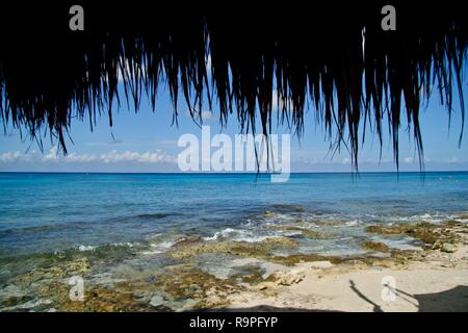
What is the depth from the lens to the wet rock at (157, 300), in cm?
584.8
